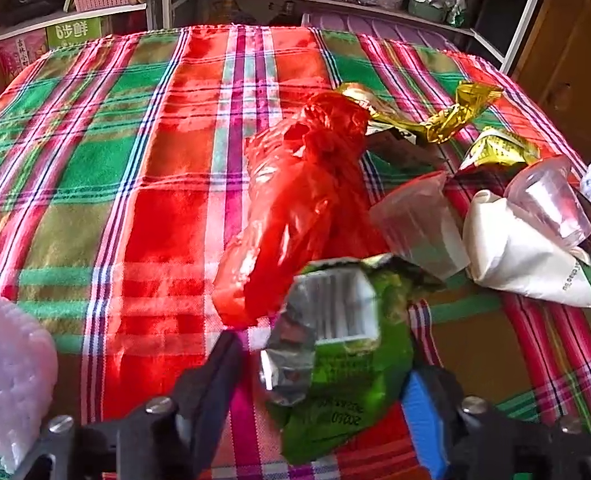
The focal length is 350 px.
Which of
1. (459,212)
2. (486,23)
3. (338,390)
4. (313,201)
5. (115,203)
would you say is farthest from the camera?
(486,23)

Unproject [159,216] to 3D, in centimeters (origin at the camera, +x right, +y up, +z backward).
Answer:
(-6.4, 1.1, -15.5)

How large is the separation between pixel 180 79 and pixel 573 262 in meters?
0.274

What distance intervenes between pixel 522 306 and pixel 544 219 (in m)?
0.046

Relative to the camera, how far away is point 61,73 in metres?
0.249

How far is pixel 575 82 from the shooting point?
0.869 metres

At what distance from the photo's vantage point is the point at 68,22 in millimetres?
732

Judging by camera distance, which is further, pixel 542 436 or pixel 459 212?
pixel 459 212

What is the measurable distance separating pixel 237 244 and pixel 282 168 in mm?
32

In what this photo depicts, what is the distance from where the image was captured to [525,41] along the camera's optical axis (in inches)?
32.99

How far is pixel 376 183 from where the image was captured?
0.623 ft

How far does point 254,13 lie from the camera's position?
3.394 feet

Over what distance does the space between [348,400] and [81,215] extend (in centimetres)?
14.9

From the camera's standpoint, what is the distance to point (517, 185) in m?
0.154

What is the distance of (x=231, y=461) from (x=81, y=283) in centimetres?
9.5

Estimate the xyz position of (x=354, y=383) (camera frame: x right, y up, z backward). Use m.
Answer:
(0.016, -0.039, -0.088)

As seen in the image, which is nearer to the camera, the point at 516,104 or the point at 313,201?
the point at 313,201

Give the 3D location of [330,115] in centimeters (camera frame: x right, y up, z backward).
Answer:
(1.5, 5.6, -14.9)

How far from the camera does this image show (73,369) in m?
0.108

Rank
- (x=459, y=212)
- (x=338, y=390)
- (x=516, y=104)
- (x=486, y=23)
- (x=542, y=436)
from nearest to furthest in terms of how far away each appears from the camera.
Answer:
(x=542, y=436) → (x=338, y=390) → (x=459, y=212) → (x=516, y=104) → (x=486, y=23)

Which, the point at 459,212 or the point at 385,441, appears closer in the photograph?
the point at 385,441

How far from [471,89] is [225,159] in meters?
0.155

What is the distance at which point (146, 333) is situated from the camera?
0.396ft
